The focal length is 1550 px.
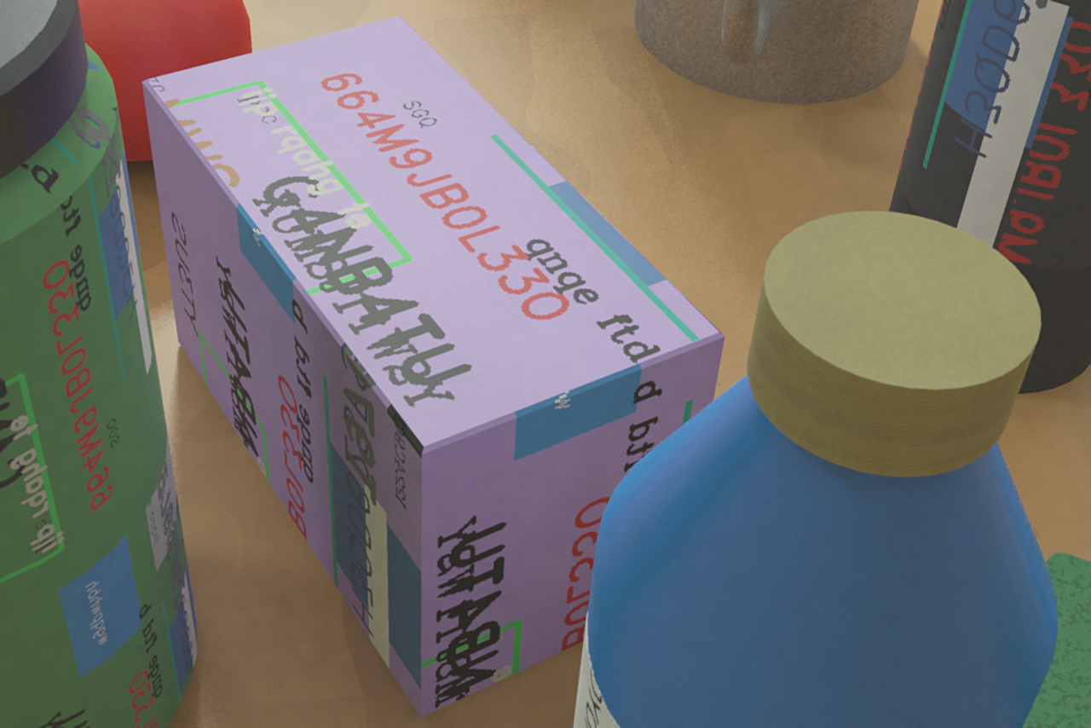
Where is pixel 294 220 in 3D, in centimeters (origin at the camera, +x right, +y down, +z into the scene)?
(-4.8, -2.7, 29.7)

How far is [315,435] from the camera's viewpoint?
0.996 feet

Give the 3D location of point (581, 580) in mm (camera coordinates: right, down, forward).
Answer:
(7, 43, 305)

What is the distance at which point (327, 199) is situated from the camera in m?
0.30

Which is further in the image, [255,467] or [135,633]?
[255,467]

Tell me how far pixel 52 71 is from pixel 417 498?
0.10m

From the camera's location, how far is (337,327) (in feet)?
0.90

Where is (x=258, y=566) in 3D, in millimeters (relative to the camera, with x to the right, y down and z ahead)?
(-61, 43, 331)

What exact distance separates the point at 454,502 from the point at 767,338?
0.11 m

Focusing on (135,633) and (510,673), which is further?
(510,673)

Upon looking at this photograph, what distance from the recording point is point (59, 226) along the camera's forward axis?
0.21m

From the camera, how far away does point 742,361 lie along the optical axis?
388 mm

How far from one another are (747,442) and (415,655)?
13.3cm

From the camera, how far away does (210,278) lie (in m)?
0.33

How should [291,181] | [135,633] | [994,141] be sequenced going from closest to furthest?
[135,633] < [291,181] < [994,141]

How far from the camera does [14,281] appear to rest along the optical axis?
0.21 m

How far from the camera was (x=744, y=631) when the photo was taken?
17.8 cm

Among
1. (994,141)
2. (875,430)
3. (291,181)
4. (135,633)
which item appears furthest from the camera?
(994,141)

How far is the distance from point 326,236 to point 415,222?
1.7 centimetres

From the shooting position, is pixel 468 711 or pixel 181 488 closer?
pixel 468 711

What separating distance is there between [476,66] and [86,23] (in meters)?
0.13

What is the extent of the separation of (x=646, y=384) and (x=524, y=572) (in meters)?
0.04

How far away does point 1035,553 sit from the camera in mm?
191
